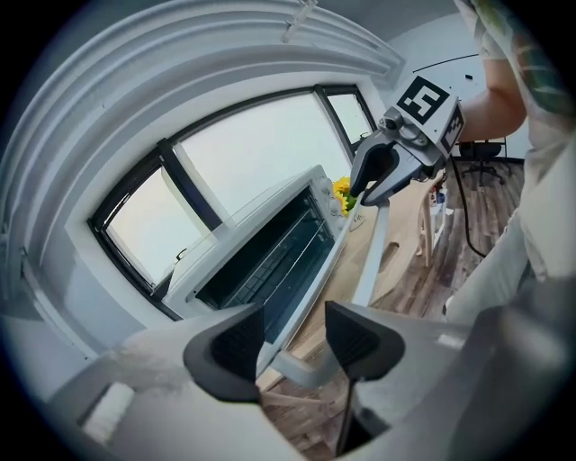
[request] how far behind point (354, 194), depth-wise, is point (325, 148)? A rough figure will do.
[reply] 45 in
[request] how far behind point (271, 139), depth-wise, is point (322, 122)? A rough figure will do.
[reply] 7 in
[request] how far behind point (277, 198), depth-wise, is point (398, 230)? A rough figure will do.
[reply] 5 in
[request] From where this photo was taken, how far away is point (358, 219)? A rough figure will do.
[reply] 19 in
